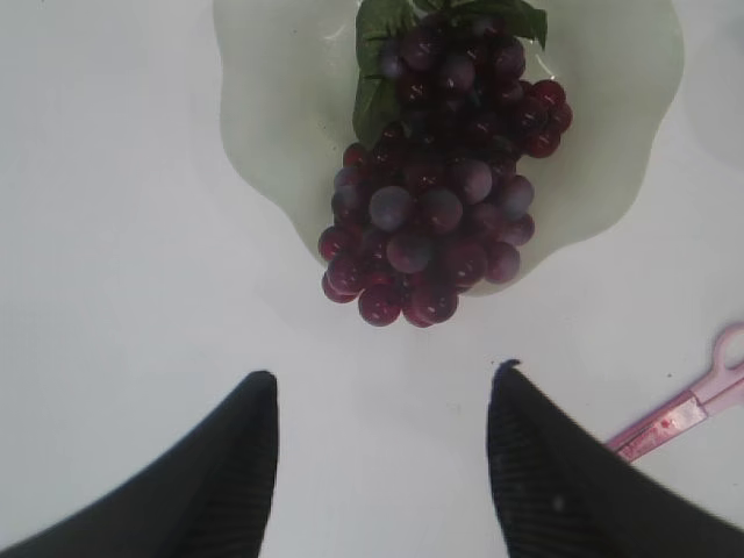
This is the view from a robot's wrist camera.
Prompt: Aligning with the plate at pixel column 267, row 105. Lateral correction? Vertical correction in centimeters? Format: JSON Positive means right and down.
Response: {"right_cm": -5.6, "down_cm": -4.2}

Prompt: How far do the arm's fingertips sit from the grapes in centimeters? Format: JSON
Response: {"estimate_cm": 12.2}

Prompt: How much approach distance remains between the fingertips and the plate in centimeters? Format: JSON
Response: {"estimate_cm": 19.4}

